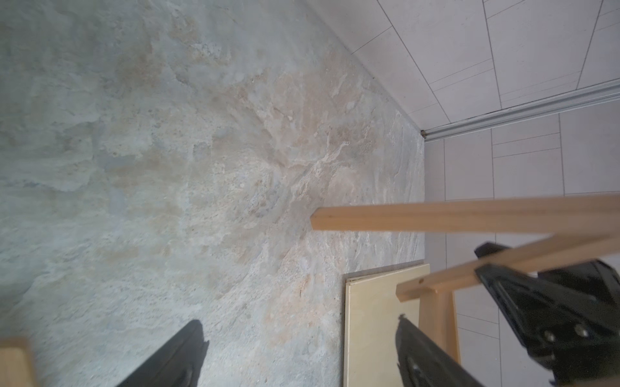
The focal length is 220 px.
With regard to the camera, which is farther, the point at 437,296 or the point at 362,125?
the point at 362,125

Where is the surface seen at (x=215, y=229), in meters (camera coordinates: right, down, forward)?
(-0.088, 0.027, 0.222)

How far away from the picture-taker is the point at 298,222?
0.992 feet

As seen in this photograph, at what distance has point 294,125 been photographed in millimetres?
303

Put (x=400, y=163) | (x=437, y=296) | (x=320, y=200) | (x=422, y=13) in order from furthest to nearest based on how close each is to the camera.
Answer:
(x=400, y=163)
(x=422, y=13)
(x=320, y=200)
(x=437, y=296)

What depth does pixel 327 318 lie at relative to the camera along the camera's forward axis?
33.8 cm

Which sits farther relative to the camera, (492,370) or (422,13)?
(492,370)

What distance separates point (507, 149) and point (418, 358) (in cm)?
76.0

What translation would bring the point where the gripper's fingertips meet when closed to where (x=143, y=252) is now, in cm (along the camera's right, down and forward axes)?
(-13.1, -1.1, 8.4)

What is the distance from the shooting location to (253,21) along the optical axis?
0.263 meters

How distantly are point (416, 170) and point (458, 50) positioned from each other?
11.06 inches

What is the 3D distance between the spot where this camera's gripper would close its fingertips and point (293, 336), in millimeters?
227

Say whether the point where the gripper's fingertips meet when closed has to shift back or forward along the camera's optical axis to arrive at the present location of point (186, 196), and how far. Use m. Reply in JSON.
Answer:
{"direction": "forward", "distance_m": 0.109}

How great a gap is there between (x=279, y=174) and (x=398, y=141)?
0.395 meters

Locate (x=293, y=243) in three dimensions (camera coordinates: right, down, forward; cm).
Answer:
(-1.2, 5.4, 29.4)

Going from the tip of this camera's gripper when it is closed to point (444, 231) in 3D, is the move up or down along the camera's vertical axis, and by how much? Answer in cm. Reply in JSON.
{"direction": "up", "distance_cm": 2.3}

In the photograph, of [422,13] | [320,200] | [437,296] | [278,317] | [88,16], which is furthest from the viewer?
[422,13]

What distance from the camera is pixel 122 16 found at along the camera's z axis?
0.577ft

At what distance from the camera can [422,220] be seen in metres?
0.216

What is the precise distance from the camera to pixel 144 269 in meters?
0.179

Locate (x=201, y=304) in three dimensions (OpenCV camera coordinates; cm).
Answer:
(-9.7, 9.4, 21.0)

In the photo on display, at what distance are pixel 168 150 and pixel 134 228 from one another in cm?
6.8

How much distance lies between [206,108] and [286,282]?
0.213 m

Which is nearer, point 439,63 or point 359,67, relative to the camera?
point 359,67

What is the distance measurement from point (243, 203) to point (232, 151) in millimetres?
55

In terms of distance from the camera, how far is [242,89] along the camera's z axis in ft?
0.821

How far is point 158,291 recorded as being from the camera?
185mm
